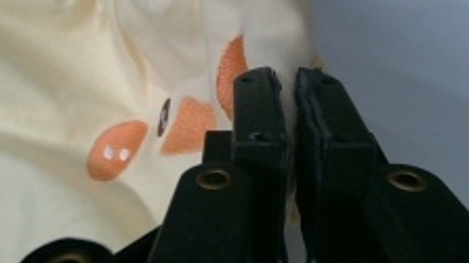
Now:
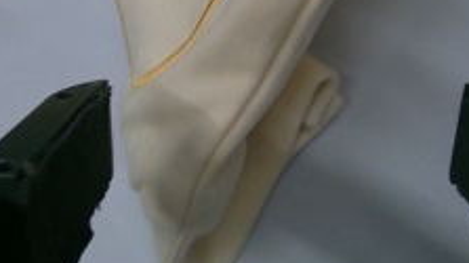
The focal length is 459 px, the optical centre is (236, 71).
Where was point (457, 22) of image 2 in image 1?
out of view
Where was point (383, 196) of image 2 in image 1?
out of view
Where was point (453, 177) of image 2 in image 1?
on the gripper
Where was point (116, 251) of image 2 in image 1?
out of view
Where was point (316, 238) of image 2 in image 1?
out of view
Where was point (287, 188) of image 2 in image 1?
out of view
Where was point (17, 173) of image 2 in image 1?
on the gripper
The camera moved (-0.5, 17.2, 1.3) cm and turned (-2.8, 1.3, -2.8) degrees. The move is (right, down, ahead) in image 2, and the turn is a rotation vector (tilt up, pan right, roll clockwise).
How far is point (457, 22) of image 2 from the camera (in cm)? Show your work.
Same point in image 1: out of view, so can't triangulate
Depth ≈ 14.6 cm
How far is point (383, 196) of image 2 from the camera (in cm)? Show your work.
Same point in image 1: out of view, so can't triangulate
Depth ≈ 13.0 cm
